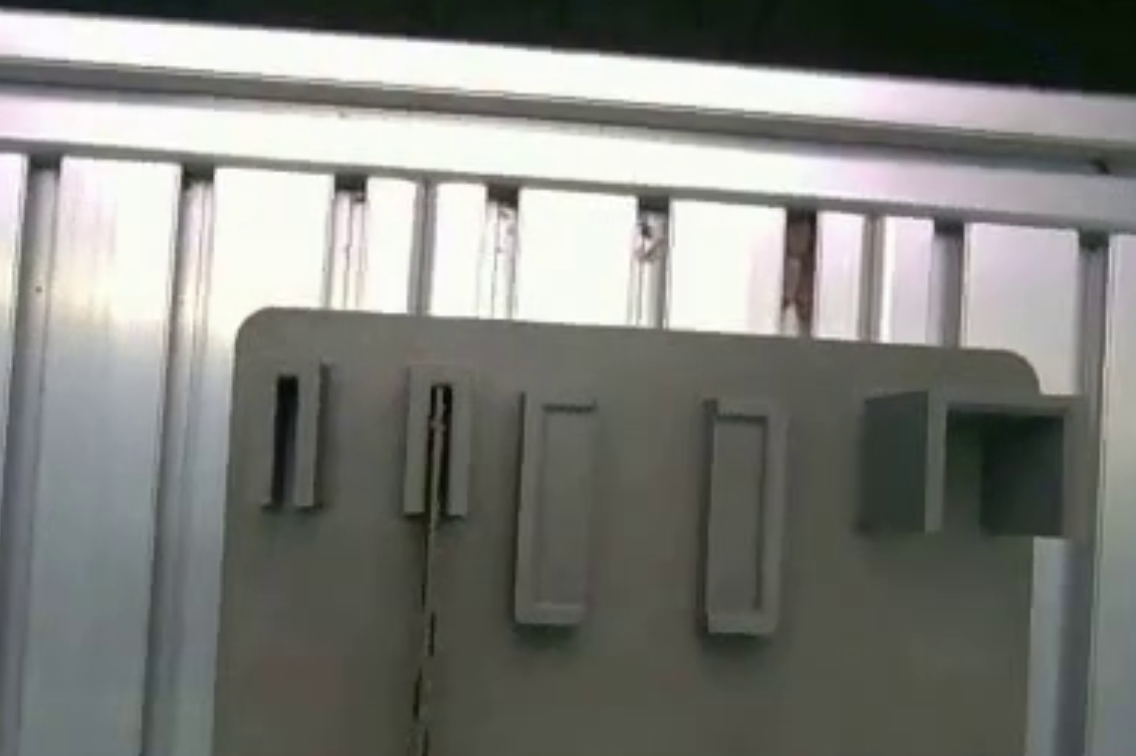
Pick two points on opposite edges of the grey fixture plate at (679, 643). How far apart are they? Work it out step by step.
Actual span: about 20.5 cm
Opposite edges: (222, 649), (1022, 686)
Apparent span = sqrt((1022 - 222)^2 + (686 - 649)^2) = 801 px
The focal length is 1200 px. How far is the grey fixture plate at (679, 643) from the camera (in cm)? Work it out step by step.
Depth = focal length * actual span / apparent span = 1200 * 20.5 / 801 = 30.7 cm
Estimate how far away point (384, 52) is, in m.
0.313
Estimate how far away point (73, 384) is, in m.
0.308
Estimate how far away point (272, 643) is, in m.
0.300
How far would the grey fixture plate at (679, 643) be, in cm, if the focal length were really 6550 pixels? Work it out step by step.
Depth = focal length * actual span / apparent span = 6550 * 20.5 / 801 = 167.6 cm
